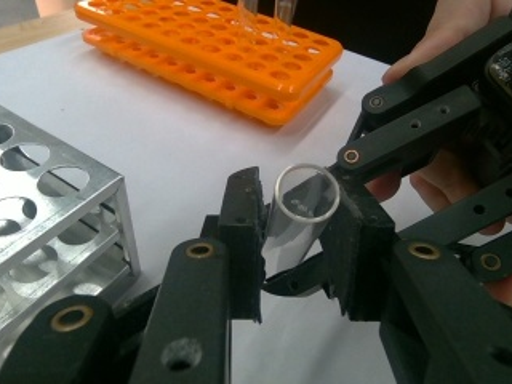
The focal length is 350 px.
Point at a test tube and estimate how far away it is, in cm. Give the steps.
Pixel: (303, 228)
Opposite edges: (268, 215), (323, 226)
Apparent size = √((323 - 268)² + (226 - 215)²) = 56 px
True size ≈ 1.4 cm
Distance = focal length × true size / apparent size = 350 × 1.4 / 56 = 8.7 cm
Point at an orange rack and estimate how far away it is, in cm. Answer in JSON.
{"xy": [180, 37], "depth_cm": 30.6}
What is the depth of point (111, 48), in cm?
34.0
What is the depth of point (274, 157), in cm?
28.4
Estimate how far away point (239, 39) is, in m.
0.319
